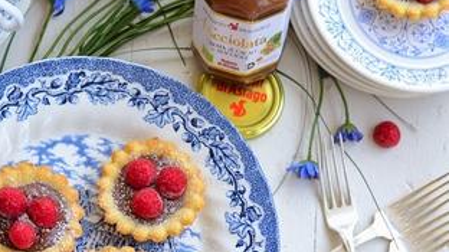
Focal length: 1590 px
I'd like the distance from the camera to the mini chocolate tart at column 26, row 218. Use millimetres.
1058mm
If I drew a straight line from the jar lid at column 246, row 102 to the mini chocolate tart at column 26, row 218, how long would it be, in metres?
0.18m
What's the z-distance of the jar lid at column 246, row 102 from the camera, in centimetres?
111cm
